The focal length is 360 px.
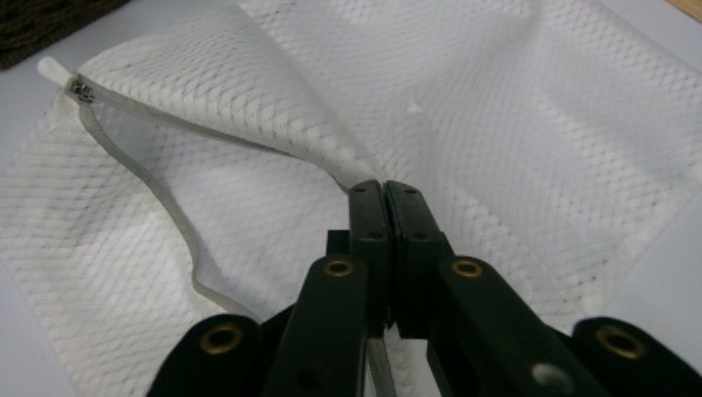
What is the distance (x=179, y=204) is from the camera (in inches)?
8.21

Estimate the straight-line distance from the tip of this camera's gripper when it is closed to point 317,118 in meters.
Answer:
0.060

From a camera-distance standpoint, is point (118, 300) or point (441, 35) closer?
point (118, 300)

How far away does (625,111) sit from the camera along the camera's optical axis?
0.232 meters

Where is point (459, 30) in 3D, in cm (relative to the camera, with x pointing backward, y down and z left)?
(-24.9, -11.7, -7.6)

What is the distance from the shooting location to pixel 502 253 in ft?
0.648

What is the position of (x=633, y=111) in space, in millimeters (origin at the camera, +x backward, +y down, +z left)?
(-232, -56, -184)

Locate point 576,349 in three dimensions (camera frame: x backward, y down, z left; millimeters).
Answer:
(-57, 24, -36)

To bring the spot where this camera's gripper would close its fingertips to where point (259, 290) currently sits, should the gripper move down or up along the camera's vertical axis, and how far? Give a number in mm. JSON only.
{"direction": "down", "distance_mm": 44}

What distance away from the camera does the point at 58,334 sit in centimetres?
18.6

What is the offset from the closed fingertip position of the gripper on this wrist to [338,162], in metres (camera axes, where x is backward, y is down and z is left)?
(-0.029, -0.020, 0.013)

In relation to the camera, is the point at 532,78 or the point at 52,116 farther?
the point at 532,78

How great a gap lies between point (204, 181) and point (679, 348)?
0.282 m

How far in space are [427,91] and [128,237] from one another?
201 mm

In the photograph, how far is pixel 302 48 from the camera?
0.242m

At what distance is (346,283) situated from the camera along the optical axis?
0.221 feet

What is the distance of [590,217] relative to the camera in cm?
21.4

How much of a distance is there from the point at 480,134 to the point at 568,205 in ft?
0.221

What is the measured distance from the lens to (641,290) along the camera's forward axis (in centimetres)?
20.3

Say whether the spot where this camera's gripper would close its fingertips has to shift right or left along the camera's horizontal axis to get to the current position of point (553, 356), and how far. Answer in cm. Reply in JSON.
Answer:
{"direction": "right", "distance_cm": 2.0}

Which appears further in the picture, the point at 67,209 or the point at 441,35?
the point at 441,35

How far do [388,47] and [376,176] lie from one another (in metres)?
0.142

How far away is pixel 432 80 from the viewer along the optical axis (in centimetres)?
23.7

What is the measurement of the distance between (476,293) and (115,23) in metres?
0.291

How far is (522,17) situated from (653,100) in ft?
0.333
